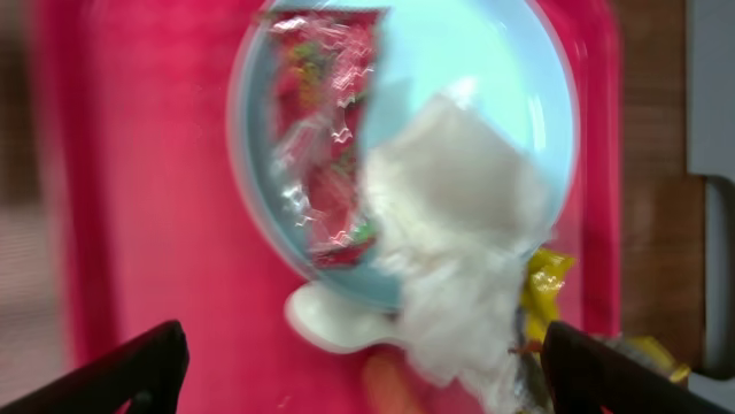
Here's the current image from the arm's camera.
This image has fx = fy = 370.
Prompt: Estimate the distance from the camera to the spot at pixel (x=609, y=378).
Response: 7.0 centimeters

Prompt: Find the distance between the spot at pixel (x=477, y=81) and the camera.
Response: 21.3 centimeters

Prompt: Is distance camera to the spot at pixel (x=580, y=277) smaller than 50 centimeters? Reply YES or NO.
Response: YES

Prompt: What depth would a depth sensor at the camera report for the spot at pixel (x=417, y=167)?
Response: 16.8 centimeters

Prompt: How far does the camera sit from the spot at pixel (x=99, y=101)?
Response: 16.4 centimeters

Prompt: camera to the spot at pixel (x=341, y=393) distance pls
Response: 20.4 centimeters

